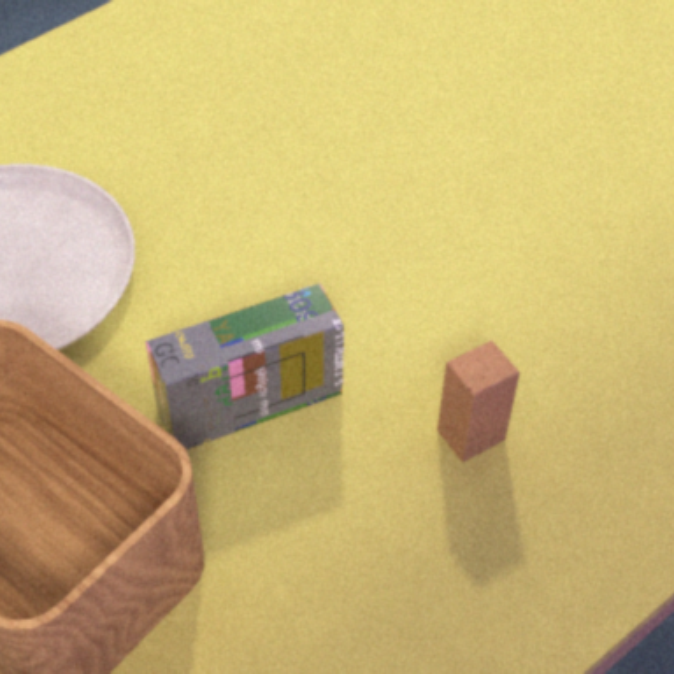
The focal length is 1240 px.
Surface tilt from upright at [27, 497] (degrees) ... 90
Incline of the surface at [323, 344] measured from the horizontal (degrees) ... 90
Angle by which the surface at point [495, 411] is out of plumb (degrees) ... 0
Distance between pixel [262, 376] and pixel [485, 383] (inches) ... 5
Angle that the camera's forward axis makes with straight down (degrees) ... 38
